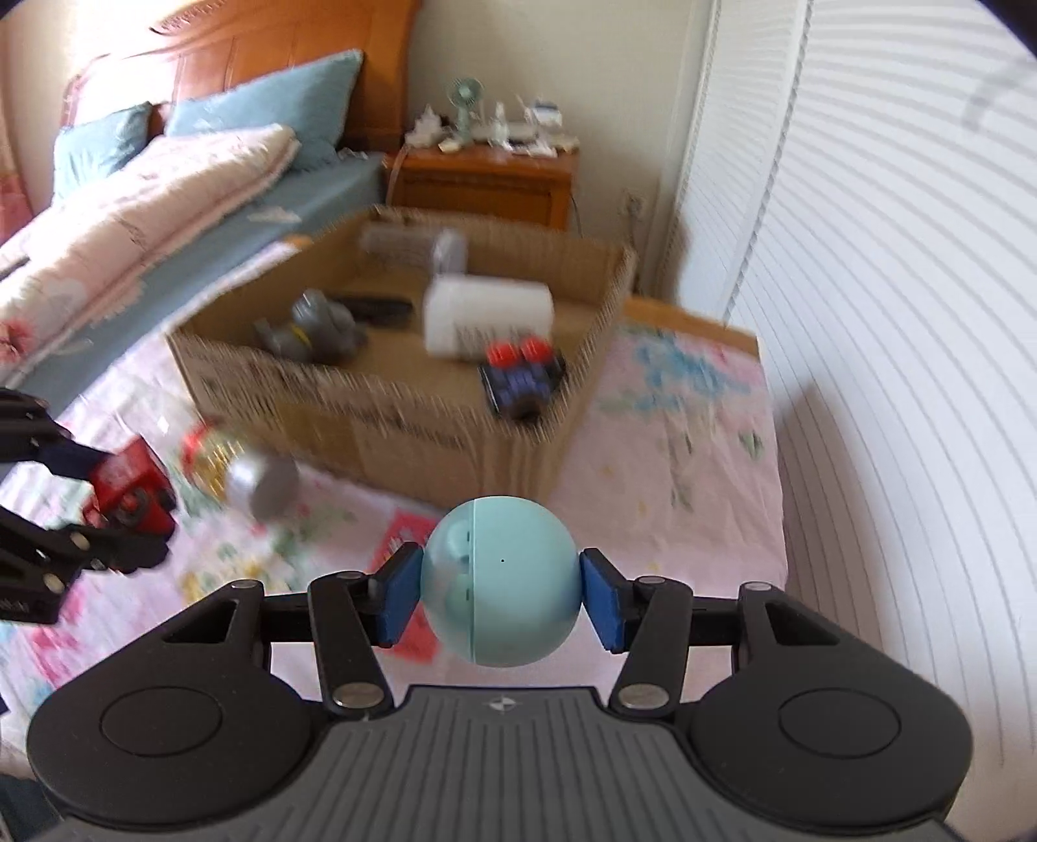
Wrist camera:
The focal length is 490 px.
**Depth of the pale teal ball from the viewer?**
4.7 in

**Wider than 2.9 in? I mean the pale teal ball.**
No

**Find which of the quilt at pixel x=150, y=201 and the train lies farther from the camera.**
The quilt

